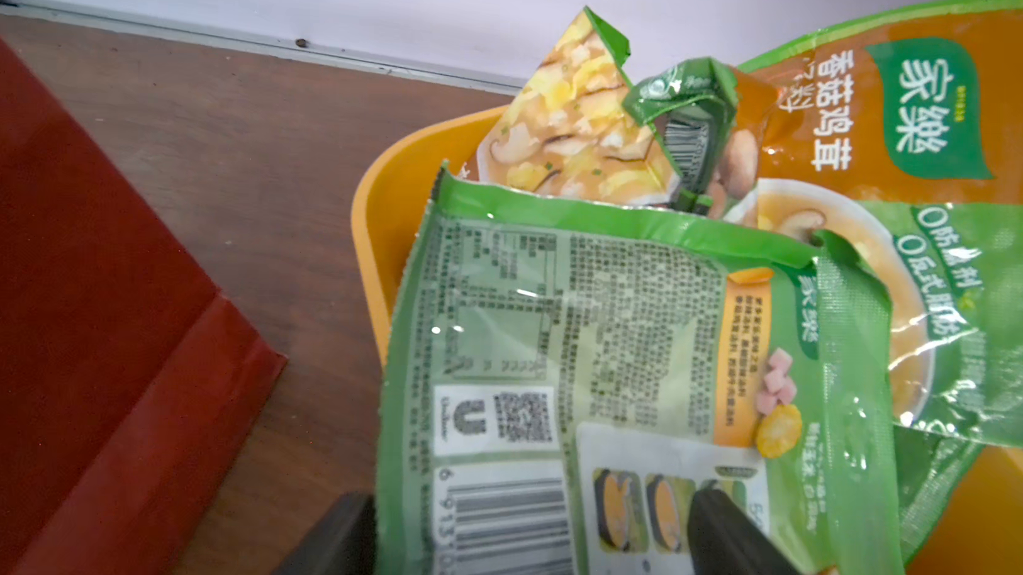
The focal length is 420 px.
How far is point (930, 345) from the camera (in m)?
0.133
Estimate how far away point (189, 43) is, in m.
0.369
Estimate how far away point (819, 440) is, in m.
0.123
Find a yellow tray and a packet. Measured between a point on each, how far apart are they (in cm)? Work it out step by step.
Yellow tray: pixel (1005, 572), depth ≈ 12.7 cm
Packet: pixel (930, 137), depth ≈ 13.8 cm
Gap in the image plane ≈ 12.6 cm
Depth gap = 13.8 − 12.7 = 1.1 cm
Straight-line distance = √(gap in the image plane² + depth gap²) = √(12.6² + 1.1²) = 12.6 cm
